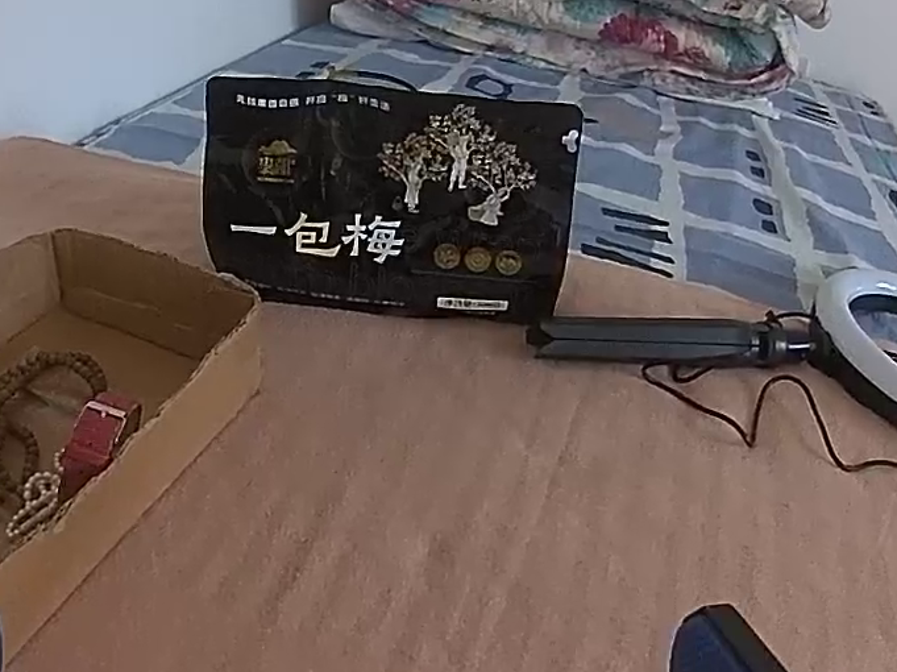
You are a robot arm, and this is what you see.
How far away does the black snack bag sit from the point where this was shot (centimetres)? A rough figure will do. Leave out the unit.
51
need width of the black snack bag
I need it in centimetres. A rough figure will do. Leave out the unit.
15
The black snack bag: how long (centimetres)? A rough figure will do. Leave out the unit.
23
